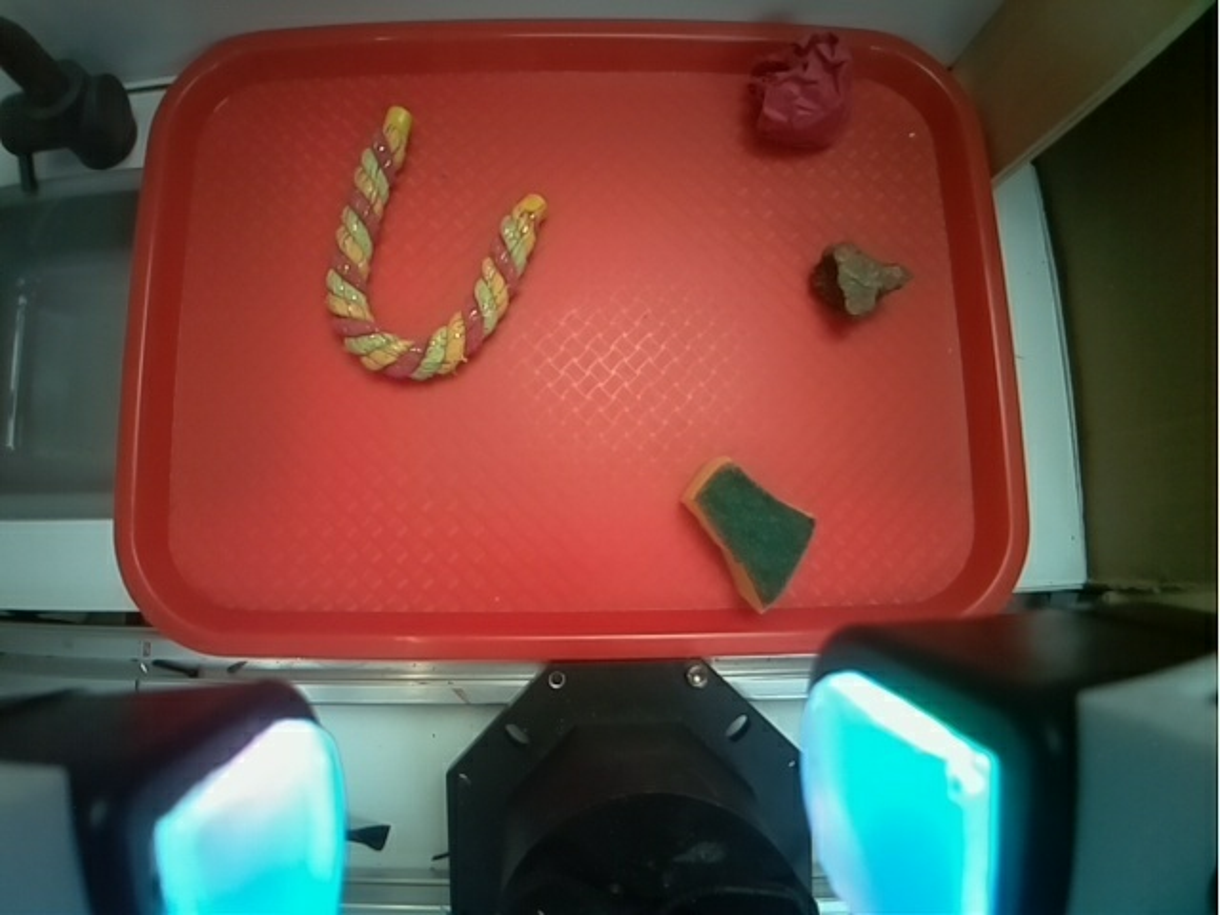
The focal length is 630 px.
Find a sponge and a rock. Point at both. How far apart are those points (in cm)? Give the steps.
Sponge: pixel (750, 530), depth ≈ 26.5 cm
Rock: pixel (858, 279), depth ≈ 27.8 cm
Difference across the image ≈ 12.3 cm
Depth difference = 27.8 − 26.5 = 1.3 cm
Straight-line distance = √(difference across the image² + depth difference²) = √(12.3² + 1.3²) = 12.4 cm
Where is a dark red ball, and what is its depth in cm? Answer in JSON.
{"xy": [803, 90], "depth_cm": 27.9}
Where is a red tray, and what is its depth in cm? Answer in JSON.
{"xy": [572, 630], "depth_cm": 28.0}
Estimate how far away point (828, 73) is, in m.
0.28
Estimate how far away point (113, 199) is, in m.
0.30
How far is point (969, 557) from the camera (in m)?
0.30
